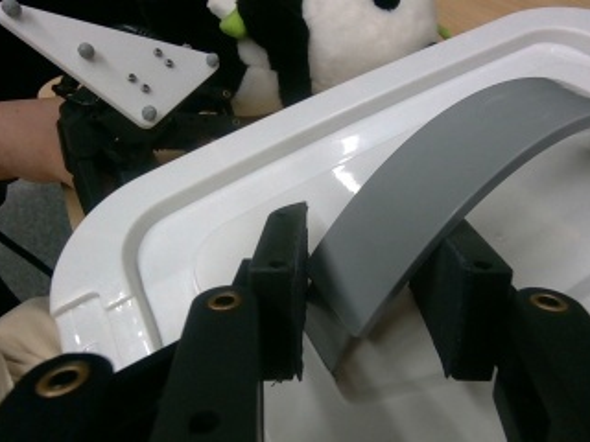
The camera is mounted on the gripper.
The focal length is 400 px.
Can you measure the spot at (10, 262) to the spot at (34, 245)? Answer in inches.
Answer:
2.7
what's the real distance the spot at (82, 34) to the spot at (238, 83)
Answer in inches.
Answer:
4.8
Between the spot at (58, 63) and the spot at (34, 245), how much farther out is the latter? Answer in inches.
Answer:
37.6
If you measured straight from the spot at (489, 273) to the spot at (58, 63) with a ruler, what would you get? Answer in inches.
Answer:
7.8
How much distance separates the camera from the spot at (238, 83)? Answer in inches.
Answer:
11.7
